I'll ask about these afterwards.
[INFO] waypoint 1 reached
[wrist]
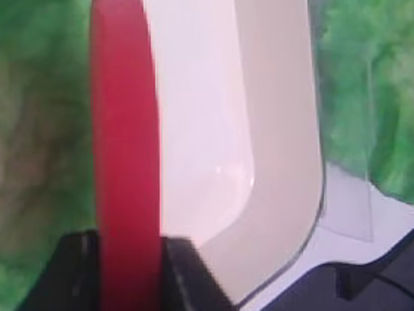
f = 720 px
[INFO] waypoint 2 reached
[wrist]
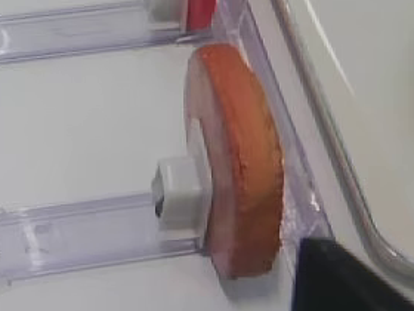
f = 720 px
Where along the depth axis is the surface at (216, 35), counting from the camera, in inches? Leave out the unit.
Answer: 16.3
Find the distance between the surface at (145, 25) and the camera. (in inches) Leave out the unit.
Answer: 16.2
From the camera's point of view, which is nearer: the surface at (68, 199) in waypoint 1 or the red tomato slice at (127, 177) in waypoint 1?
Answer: red tomato slice at (127, 177) in waypoint 1
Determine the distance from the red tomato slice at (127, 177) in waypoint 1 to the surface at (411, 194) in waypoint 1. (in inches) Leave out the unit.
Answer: 9.6
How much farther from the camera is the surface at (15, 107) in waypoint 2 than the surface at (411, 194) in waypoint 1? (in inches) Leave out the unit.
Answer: 2.2
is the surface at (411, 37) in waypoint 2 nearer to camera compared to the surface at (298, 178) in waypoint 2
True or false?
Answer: False.
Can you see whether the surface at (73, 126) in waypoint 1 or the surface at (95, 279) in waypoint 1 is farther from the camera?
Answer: surface at (73, 126) in waypoint 1
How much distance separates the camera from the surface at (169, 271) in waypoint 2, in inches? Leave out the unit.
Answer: 13.2
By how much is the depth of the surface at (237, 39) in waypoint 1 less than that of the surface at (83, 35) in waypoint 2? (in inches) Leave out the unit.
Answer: 5.9
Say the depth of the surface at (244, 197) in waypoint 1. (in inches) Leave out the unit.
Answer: 11.0
